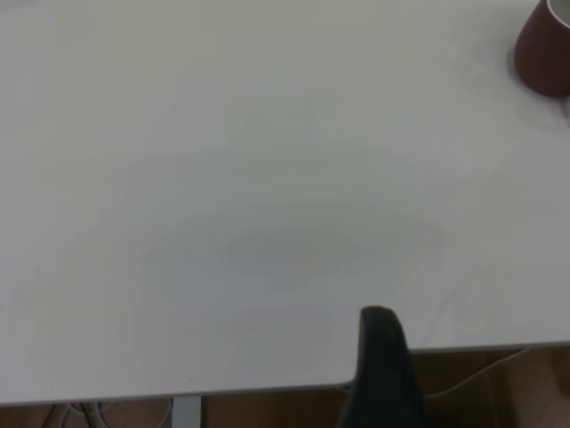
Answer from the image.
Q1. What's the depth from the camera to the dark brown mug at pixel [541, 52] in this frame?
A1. 525 mm.

